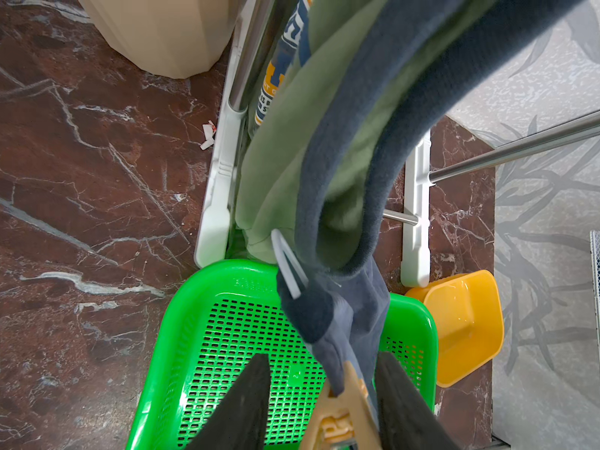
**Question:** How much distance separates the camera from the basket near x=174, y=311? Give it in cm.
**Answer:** 23.2 centimetres.

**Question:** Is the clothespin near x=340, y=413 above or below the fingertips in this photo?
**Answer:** Below.

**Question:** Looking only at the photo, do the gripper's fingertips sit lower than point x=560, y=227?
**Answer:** Yes.

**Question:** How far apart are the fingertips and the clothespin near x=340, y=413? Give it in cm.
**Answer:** 1.5 centimetres.

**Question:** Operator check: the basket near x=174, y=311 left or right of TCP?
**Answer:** Left.

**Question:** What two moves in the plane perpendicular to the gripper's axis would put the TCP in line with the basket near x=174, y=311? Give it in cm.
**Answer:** Left 13.6 centimetres / down 8.4 centimetres.

